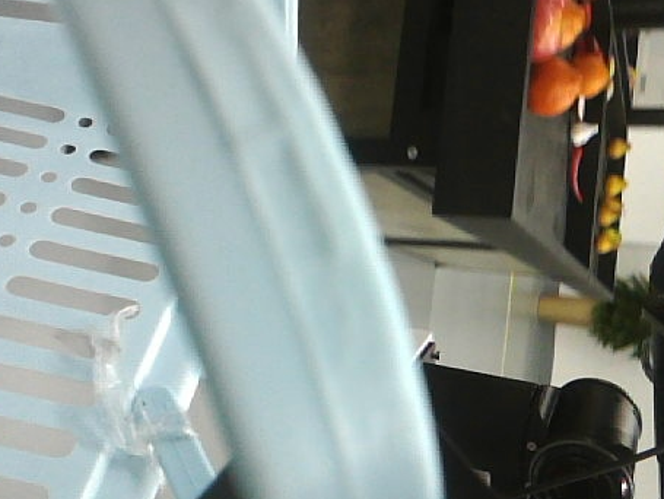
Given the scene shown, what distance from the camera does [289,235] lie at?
6.0cm

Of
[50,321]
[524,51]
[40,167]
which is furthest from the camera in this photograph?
[524,51]

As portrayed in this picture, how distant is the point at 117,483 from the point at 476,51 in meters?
0.842

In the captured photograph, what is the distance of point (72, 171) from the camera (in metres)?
0.301

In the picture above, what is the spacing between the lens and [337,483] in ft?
0.188

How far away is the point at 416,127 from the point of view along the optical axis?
102.5 cm

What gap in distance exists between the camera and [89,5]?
0.060 metres

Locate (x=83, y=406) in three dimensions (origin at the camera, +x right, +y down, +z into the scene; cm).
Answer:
(-7.9, 5.0, 23.2)

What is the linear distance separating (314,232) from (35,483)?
194 mm

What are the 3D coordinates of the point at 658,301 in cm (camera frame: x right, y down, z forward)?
(17.3, 2.8, 38.3)

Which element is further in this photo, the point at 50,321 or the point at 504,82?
the point at 504,82

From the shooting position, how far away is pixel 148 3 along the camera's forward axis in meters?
0.060

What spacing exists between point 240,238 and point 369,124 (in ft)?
3.327

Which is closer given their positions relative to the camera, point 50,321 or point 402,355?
point 402,355

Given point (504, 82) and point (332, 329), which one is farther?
point (504, 82)

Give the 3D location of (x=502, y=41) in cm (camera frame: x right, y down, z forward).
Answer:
(22.2, -27.1, 93.6)

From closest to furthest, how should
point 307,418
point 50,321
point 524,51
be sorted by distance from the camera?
1. point 307,418
2. point 50,321
3. point 524,51

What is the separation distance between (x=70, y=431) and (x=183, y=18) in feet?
0.643

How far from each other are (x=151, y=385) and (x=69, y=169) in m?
0.109

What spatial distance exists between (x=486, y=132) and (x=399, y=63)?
19.7cm

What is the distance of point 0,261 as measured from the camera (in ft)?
0.885

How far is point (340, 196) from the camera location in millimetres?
62

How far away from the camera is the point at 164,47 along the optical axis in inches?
2.38
